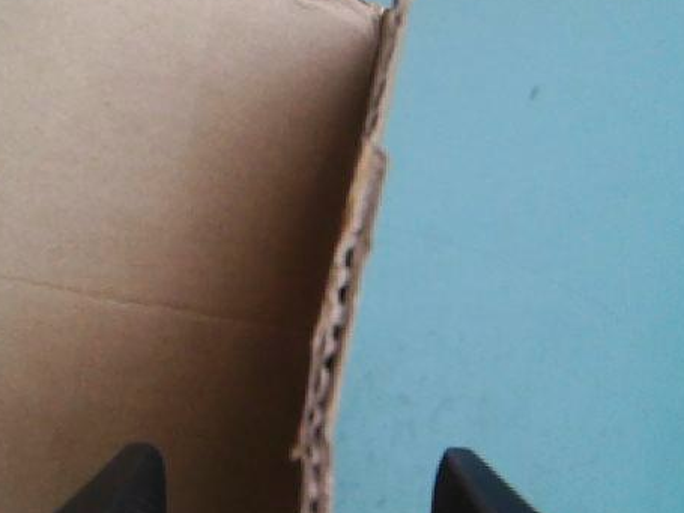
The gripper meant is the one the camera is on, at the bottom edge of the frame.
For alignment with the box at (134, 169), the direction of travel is left.
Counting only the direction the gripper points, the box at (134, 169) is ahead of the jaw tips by 3 inches.
